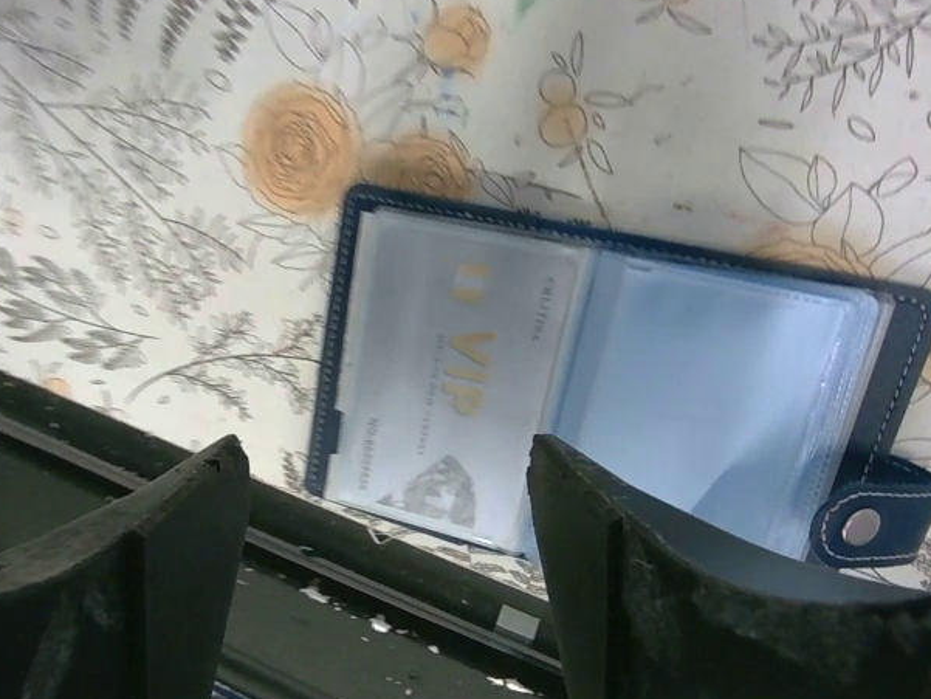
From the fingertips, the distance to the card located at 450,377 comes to 5.4 cm.
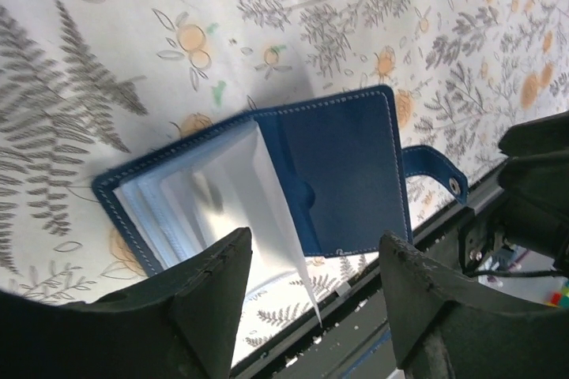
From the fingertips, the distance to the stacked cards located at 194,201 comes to 6.3 cm.
